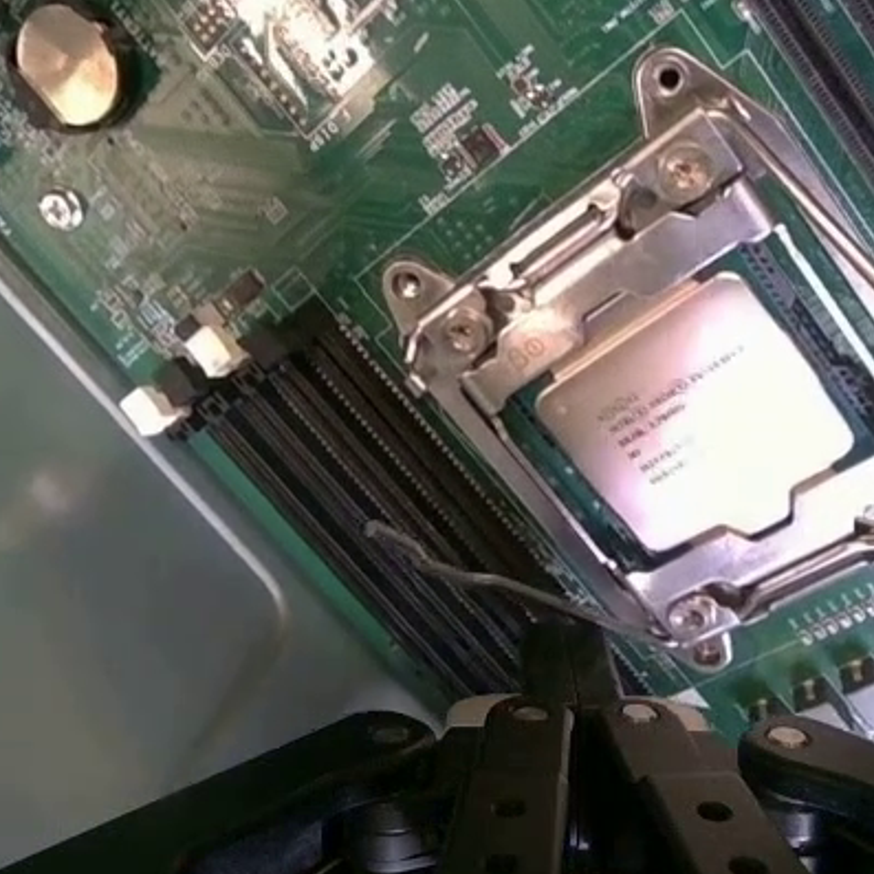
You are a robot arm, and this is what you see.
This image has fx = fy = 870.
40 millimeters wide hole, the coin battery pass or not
yes
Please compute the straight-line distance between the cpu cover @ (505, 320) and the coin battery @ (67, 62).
87 millimeters
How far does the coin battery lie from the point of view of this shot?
147 millimeters
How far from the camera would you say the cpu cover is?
149 millimeters
